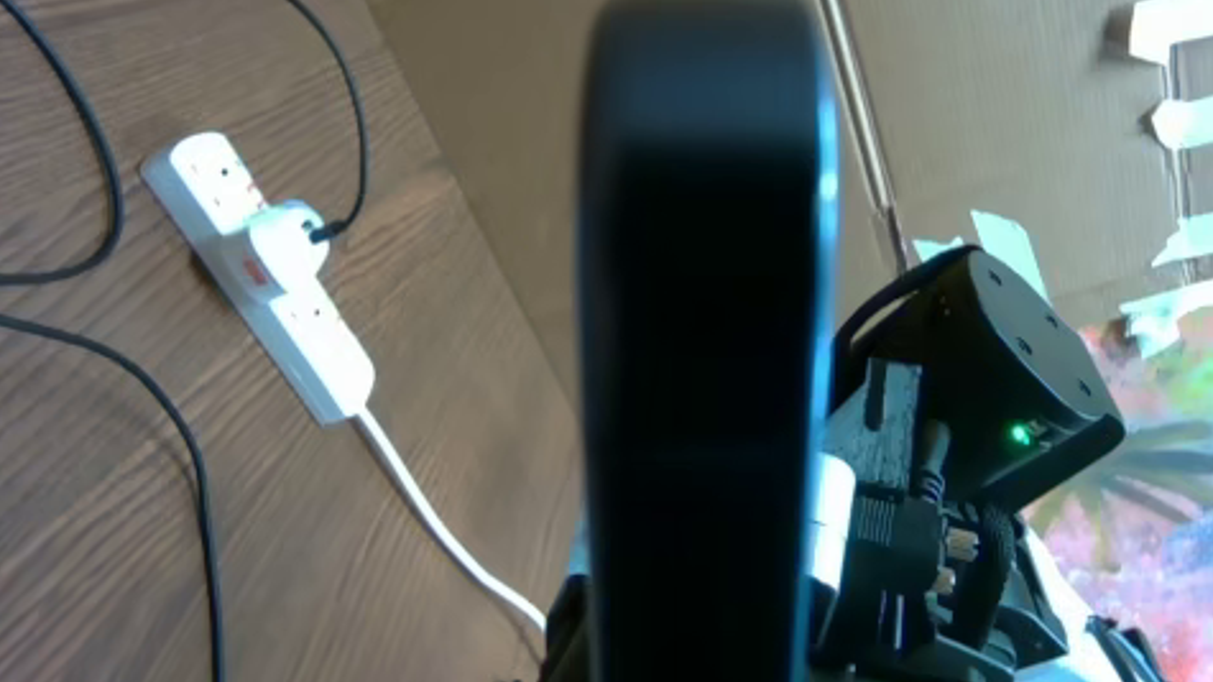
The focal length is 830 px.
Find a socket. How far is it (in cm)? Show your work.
Position in the image: (195, 174)
Edges: (176, 146), (361, 407)
Span in pixels = √((361 - 176)² + (407 - 146)²) = 320 px
True span ≈ 20.3 cm
Depth = focal length · true span / span in pixels = 830 · 20.3 / 320 = 52.7 cm
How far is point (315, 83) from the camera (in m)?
0.700
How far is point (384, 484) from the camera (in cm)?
63.2
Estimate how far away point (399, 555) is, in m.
0.623
